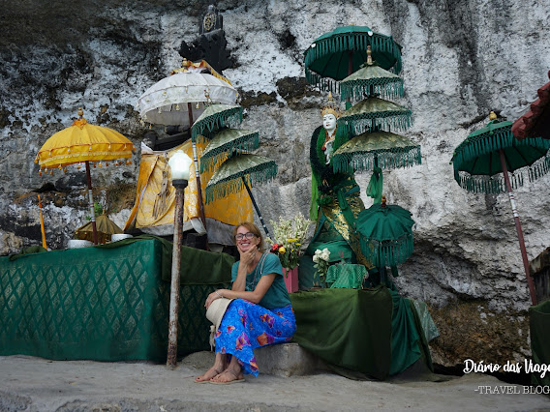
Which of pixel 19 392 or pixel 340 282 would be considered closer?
pixel 19 392

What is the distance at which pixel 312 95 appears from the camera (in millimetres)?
10339

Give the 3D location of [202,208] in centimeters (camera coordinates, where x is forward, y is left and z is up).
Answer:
(647, 79, -3)

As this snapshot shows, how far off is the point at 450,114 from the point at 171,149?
446 cm

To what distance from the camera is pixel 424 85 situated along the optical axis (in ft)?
30.7

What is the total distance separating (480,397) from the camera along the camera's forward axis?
4.23 metres

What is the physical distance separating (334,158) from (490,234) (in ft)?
11.5

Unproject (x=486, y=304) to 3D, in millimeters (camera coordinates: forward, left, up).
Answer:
(8512, -3022, -1404)

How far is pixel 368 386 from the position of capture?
461 centimetres

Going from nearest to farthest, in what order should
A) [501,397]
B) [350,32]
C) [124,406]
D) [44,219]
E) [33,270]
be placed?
[124,406]
[501,397]
[33,270]
[350,32]
[44,219]

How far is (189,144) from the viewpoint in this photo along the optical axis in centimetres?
704

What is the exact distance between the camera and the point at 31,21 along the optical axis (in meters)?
10.5

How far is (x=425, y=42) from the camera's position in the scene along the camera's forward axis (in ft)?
31.3

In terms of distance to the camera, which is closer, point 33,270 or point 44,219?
point 33,270

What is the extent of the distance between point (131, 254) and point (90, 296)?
525 mm

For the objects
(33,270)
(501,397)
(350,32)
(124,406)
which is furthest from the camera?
(350,32)

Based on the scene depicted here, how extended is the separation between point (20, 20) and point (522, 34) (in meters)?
8.26

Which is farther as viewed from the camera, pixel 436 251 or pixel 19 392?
pixel 436 251

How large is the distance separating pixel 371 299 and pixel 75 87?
7.94m

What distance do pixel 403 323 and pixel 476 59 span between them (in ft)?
16.8

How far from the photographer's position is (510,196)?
617 centimetres

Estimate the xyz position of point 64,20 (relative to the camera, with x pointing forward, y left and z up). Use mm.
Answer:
(10532, 3732, 3286)

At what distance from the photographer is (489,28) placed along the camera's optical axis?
898 centimetres
